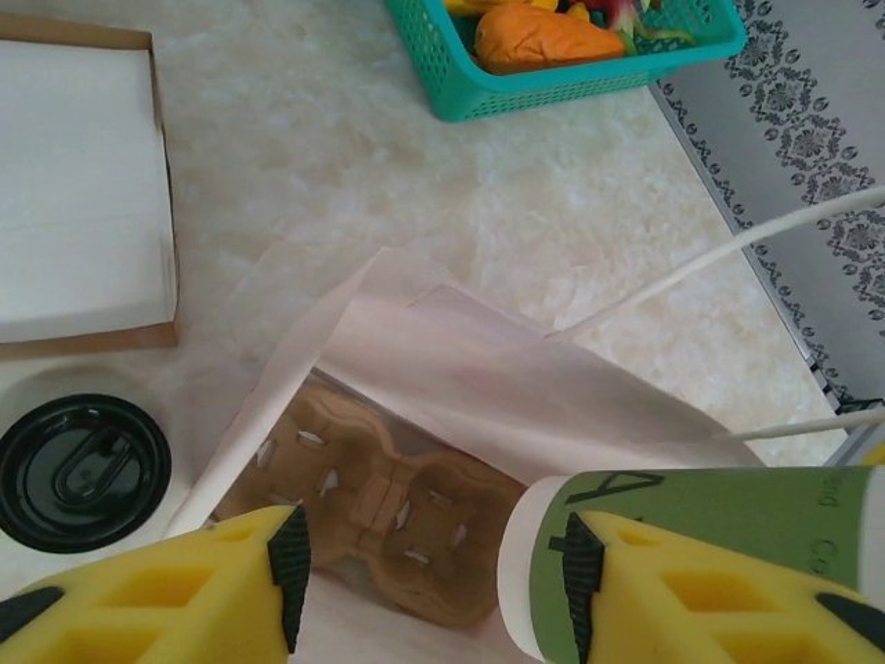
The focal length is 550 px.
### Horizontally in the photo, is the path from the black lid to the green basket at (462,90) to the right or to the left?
Right.

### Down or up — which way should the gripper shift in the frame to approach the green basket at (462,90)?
Up.

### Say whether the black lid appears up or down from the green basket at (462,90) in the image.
Down.

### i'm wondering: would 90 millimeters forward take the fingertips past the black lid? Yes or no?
No.

